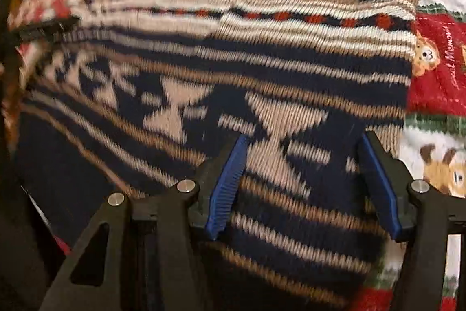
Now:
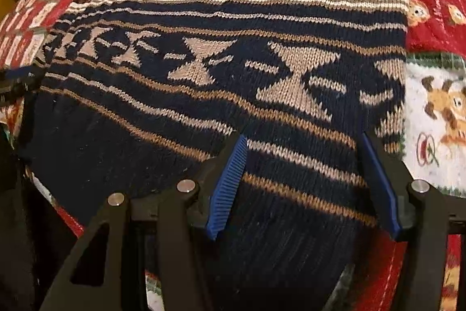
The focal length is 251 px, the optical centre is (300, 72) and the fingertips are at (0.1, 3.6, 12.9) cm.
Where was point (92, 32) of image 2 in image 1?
[78, 58]
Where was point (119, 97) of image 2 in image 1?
[100, 137]
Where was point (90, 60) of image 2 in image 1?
[74, 92]
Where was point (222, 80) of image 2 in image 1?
[195, 136]
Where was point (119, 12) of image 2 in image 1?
[104, 39]
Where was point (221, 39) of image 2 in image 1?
[199, 84]
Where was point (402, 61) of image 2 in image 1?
[398, 127]
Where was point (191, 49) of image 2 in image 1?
[167, 95]
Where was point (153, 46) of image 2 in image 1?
[131, 85]
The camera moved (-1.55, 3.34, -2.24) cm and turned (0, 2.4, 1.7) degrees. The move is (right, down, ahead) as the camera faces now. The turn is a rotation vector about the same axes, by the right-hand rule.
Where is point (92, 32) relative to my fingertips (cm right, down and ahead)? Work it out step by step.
In image 1: (78, 58)
Lens distortion: too large to triangulate
Depth ≈ 19.6 cm
Right of the camera ≈ -22.2 cm
Down from the camera ≈ -4.2 cm
From the fingertips = (right, down, depth) - fingertips = (-22.2, -4.2, 19.6) - (0.1, 3.6, 12.9) = (-22.3, -7.8, 6.7) cm
Would the fingertips close on that exact spot? no
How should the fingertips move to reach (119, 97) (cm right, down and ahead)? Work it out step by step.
In image 1: (100, 137)
Lens distortion: too large to triangulate
Depth ≈ 14.9 cm
Right of the camera ≈ -13.3 cm
Down from the camera ≈ 1.8 cm
From the fingertips = (right, down, depth) - fingertips = (-13.3, 1.8, 14.9) - (0.1, 3.6, 12.9) = (-13.4, -1.8, 2.0) cm
Would the fingertips close on that exact spot? no
